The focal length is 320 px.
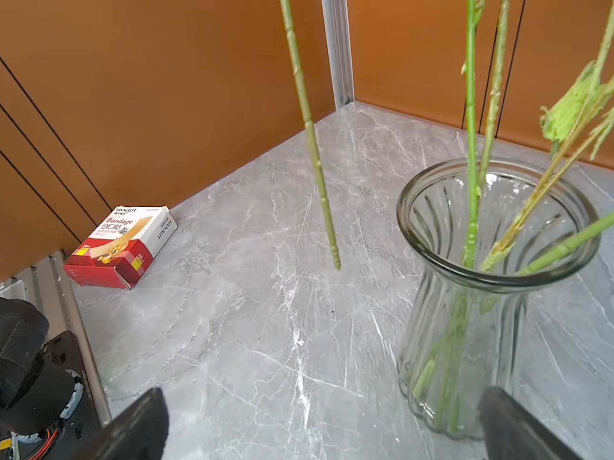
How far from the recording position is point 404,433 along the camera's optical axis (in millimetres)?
293

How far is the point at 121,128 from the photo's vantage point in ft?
1.919

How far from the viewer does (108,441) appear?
0.076m

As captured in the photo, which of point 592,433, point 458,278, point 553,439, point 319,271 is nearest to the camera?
point 553,439

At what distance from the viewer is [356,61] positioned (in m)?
0.801

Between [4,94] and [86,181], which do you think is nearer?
[4,94]

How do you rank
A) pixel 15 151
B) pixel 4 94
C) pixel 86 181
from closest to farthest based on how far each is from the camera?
pixel 4 94 < pixel 15 151 < pixel 86 181

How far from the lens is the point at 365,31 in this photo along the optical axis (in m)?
0.729

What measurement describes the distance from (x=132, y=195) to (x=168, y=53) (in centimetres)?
26.2

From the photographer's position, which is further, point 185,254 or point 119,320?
point 185,254

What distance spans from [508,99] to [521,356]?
0.459m

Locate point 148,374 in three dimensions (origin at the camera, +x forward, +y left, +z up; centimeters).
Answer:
(39.1, 18.7, -16.0)

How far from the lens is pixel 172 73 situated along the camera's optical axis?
0.598 meters

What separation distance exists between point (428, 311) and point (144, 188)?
612mm

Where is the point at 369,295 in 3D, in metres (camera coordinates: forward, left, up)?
(0.405, -0.081, -0.077)

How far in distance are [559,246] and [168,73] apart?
0.649 meters

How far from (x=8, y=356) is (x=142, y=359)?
138 millimetres

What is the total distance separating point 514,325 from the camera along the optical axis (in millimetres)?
195

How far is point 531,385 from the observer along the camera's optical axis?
296mm

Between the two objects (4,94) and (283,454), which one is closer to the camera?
(283,454)

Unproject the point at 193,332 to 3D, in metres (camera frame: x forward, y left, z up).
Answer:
(0.420, 0.145, -0.123)

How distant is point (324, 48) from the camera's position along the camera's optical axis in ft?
2.586

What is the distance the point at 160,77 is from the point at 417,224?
0.582 metres
